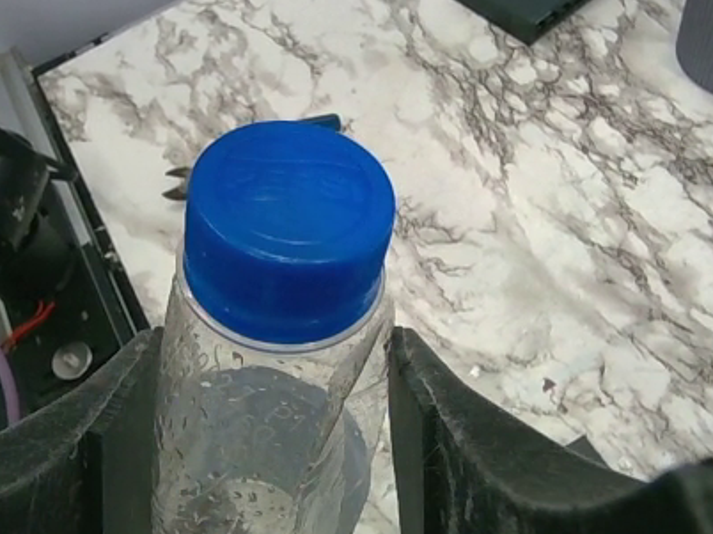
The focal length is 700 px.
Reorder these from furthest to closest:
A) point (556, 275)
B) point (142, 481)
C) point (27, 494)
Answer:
point (556, 275) > point (142, 481) > point (27, 494)

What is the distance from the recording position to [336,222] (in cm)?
9.4

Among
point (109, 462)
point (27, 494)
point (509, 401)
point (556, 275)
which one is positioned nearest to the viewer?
point (27, 494)

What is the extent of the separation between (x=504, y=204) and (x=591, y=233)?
64 millimetres

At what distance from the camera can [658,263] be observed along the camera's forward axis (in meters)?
0.477

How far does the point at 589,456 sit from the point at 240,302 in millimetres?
368

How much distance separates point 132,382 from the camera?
0.357 ft

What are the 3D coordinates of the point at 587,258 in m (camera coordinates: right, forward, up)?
(0.158, 0.486, 0.006)

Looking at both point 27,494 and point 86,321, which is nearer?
point 27,494

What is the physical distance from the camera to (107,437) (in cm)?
8.9

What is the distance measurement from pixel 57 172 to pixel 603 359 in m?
0.414

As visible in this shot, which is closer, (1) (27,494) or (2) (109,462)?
(1) (27,494)

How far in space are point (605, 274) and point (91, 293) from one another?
0.372 metres

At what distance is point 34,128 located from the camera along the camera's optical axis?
2.060ft

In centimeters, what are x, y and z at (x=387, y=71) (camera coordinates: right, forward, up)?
(2.6, 59.9, 16.8)

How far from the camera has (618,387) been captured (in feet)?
1.442

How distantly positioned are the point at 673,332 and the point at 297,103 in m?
0.343

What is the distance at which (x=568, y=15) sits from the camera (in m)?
0.599

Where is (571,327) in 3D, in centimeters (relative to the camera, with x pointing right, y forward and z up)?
(14.0, 46.3, -3.9)

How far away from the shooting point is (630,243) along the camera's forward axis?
48.7 centimetres

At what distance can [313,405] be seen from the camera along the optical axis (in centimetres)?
11.4

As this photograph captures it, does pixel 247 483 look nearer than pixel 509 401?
Yes

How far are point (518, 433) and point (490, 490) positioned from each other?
25mm
